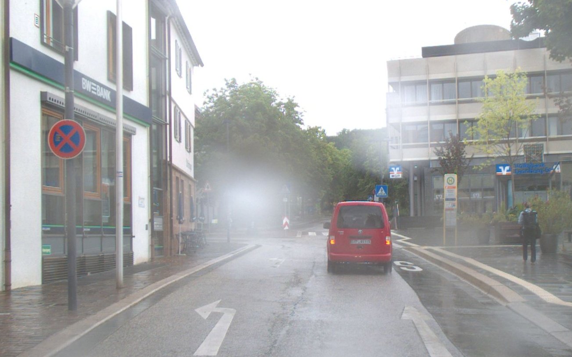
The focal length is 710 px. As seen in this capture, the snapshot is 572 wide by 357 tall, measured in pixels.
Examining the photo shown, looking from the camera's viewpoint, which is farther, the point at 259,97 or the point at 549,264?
the point at 259,97

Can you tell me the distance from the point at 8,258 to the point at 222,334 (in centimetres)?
692

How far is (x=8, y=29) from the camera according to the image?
14.4 metres

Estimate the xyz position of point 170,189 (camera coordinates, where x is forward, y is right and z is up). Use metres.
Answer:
(26.05, -4.18, -0.39)

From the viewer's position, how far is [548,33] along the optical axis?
11.1 metres

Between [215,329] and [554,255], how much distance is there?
1454cm

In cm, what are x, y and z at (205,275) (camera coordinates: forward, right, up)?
(1803, -204, -234)

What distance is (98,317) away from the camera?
10.3 meters

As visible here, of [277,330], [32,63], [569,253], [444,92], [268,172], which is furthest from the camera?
[444,92]

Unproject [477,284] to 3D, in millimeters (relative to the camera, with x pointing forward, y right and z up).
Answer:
(15689, 4335, -2284)

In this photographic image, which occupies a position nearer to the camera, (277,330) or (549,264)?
(277,330)

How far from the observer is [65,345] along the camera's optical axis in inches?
321

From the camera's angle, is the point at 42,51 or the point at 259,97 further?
the point at 259,97

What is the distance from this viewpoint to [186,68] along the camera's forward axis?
31.7 meters

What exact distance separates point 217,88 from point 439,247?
37975 millimetres

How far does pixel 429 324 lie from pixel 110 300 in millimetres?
5511

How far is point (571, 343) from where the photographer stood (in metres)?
8.29

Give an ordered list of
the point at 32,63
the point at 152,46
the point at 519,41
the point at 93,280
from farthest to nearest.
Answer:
the point at 152,46, the point at 93,280, the point at 32,63, the point at 519,41

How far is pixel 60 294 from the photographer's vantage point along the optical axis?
1324 cm

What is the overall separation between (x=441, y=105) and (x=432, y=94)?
7.05 feet

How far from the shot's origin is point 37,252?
15.3 m

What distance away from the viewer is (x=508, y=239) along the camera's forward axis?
30126 millimetres

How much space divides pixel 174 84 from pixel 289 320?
1909 centimetres
